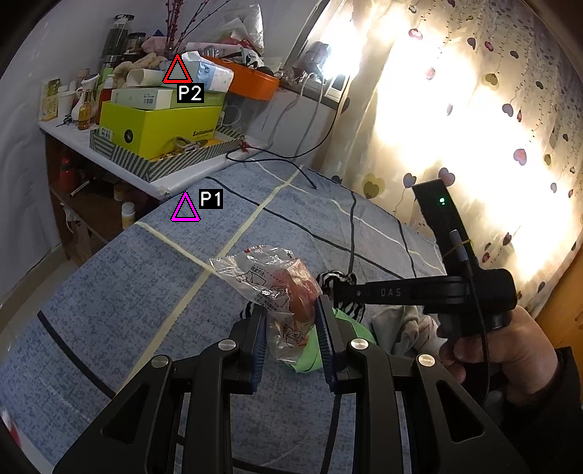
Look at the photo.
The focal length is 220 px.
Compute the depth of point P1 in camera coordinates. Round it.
27 centimetres.
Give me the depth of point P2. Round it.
28 centimetres.
